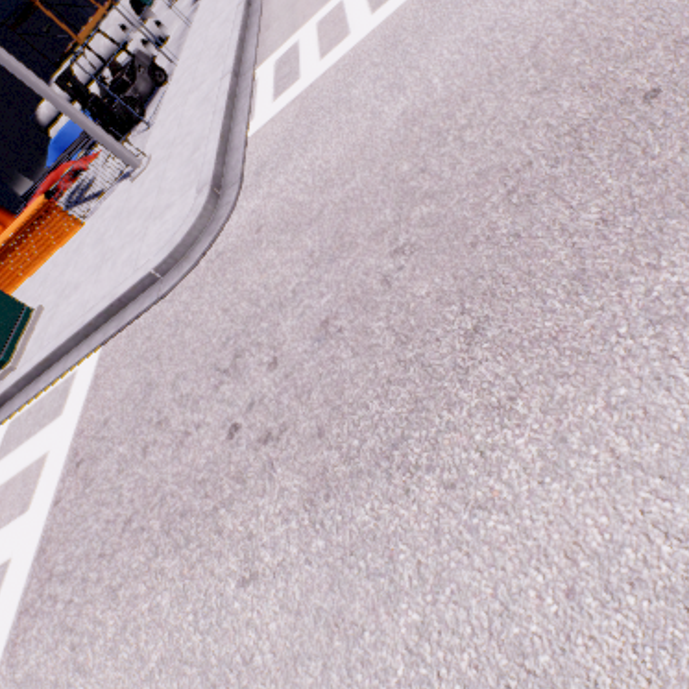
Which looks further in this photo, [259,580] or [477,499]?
[259,580]

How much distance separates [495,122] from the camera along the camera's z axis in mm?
5037

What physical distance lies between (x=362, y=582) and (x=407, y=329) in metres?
1.76

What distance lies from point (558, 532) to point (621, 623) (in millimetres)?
457

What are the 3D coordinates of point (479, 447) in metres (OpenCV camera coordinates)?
(0.78, 0.58, 3.51)

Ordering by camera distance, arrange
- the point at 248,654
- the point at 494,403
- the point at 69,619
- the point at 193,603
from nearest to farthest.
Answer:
1. the point at 494,403
2. the point at 248,654
3. the point at 193,603
4. the point at 69,619

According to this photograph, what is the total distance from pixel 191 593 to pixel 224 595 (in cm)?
39

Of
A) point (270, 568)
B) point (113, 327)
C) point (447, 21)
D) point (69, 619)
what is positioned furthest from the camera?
point (113, 327)

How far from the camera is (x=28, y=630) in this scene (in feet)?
19.0

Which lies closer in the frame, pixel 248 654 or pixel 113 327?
pixel 248 654

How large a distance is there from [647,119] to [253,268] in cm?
420

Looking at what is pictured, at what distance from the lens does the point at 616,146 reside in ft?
13.0

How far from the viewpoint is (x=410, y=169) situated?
557cm

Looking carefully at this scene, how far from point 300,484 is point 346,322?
1390 millimetres

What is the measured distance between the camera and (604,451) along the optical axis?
119 inches

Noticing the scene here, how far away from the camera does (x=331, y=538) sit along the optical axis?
12.8ft

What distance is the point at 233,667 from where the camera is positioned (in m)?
3.91

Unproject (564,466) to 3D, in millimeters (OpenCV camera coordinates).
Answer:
(1128, 609, 3121)

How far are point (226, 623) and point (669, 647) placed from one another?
2750 millimetres

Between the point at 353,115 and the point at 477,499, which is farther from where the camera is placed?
the point at 353,115

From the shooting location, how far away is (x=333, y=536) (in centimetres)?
391

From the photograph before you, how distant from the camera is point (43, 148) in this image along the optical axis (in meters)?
23.0

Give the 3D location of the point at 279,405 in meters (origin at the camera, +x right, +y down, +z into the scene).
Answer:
(-0.54, 0.49, 5.01)
